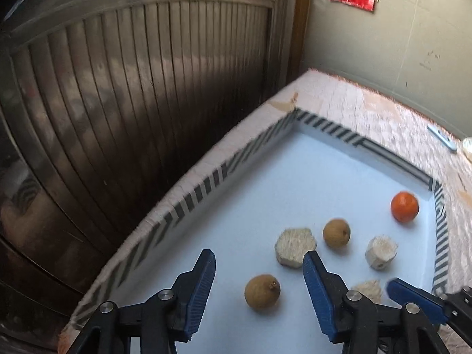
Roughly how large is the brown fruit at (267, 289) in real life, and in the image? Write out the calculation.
Actual size ≈ 2.5 cm
Edge pixels: (244, 297), (280, 286)
Apparent size = √((280 − 244)² + (297 − 286)²) = 38 px
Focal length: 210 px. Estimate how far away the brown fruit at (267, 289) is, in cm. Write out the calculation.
Depth = focal length × actual size / apparent size = 210 × 2.5 / 38 = 13.8 cm
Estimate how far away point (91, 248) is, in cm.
22.0
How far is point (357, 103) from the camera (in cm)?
39.2
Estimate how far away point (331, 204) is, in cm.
20.3
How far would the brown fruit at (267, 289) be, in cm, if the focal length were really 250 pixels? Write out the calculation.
Depth = focal length × actual size / apparent size = 250 × 2.5 / 38 = 16.4 cm
